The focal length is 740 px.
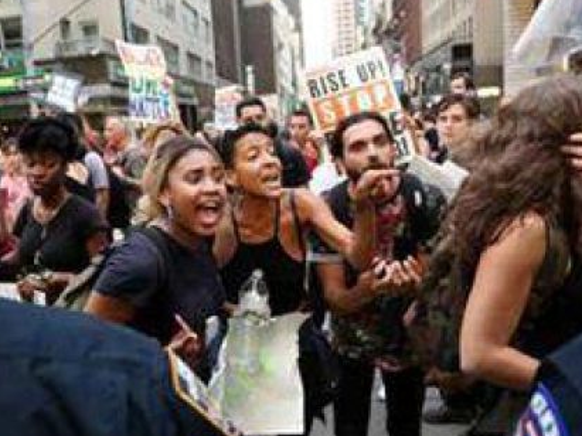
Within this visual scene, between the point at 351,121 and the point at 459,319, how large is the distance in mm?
1393

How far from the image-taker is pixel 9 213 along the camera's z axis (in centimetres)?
674

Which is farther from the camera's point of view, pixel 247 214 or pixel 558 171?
pixel 247 214

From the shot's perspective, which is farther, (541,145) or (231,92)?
(231,92)

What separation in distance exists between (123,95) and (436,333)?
3031cm

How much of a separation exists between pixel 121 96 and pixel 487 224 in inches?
1200

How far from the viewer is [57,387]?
1073mm

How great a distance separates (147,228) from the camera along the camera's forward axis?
2.85m

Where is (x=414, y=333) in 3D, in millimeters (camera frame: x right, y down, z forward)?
(521, 498, 3324)

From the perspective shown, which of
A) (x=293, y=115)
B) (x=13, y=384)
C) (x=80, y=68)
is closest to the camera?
(x=13, y=384)

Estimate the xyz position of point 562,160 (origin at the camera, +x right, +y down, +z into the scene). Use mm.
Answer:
(912, -197, 2669)

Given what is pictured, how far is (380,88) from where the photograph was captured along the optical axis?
611 centimetres

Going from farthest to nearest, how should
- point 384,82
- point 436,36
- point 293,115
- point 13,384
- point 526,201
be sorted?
1. point 436,36
2. point 293,115
3. point 384,82
4. point 526,201
5. point 13,384

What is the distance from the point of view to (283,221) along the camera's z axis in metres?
3.53

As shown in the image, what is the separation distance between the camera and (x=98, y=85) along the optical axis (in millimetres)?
29556

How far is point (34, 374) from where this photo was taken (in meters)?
1.07

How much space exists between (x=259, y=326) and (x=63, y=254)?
198cm

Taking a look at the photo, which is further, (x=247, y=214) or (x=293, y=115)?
(x=293, y=115)

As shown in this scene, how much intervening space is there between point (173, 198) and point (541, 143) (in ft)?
4.51

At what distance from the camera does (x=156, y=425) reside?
45.6 inches

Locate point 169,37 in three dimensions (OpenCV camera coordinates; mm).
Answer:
(-7170, -10589, 42840)

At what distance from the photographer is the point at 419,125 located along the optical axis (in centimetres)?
1419

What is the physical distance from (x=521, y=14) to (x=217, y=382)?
28.9 m
